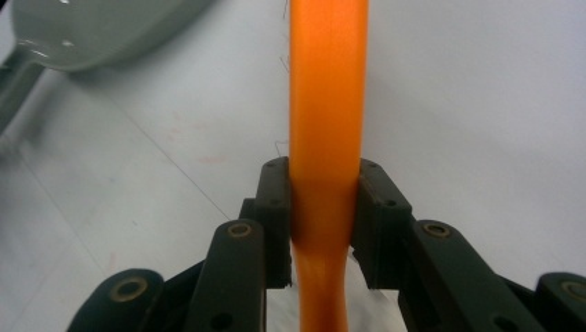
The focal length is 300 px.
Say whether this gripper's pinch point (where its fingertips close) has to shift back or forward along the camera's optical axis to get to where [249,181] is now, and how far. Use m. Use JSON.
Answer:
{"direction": "forward", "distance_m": 0.064}

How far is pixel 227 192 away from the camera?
0.180m

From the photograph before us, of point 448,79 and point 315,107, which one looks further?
point 448,79

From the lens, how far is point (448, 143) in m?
0.141

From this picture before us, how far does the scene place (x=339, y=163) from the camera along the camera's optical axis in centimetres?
8.7

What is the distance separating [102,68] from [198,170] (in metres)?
0.127

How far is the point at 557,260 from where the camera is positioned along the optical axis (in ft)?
0.394

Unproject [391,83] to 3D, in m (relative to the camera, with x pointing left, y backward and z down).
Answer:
(-0.051, -0.154, -0.042)

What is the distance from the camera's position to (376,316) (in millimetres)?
141

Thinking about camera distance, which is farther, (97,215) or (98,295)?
(97,215)

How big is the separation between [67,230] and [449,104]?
269 mm

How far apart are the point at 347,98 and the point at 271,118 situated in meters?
0.097

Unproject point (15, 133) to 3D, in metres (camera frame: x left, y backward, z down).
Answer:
(0.241, -0.260, -0.028)

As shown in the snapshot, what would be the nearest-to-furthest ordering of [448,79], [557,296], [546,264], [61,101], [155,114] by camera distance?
[557,296] → [546,264] → [448,79] → [155,114] → [61,101]

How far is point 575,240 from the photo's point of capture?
0.392 ft

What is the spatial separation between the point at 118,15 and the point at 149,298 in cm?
25.7

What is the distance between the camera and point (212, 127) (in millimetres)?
191

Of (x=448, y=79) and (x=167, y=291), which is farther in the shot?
(x=448, y=79)

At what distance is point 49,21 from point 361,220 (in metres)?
0.306

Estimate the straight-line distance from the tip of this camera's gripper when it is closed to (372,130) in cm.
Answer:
5.8

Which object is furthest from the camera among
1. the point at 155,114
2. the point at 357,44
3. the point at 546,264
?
the point at 155,114

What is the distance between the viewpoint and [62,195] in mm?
231

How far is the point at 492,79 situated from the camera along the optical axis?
0.452 feet

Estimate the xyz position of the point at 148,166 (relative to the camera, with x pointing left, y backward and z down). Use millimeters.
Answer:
(98, -205, 1)

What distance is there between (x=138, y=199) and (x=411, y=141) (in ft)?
0.577

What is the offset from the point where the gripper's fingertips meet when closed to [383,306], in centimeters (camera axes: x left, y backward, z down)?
(-3.4, -2.8, 6.0)

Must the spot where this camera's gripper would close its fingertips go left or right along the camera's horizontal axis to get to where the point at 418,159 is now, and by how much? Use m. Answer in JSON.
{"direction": "right", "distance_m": 0.052}
